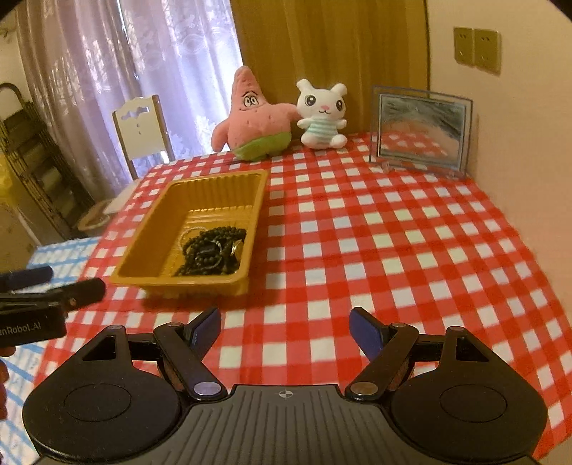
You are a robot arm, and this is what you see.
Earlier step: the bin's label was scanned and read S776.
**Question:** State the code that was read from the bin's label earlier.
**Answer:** S776

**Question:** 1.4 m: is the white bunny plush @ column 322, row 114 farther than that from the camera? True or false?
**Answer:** false

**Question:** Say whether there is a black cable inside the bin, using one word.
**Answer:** Yes

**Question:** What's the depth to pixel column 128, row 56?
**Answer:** 1.098 m

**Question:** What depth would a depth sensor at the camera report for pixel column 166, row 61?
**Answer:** 1.182 m

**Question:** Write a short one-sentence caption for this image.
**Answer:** A gripper faces a checkered table with a bin of cables and two plush toys.

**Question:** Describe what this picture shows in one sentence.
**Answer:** A black gripper reaches over a table with a red and white checkered cloth, which holds a yellowish bin with black cables inside, two plush toys and a framed panel.

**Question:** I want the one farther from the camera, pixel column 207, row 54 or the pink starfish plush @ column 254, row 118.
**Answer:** pixel column 207, row 54

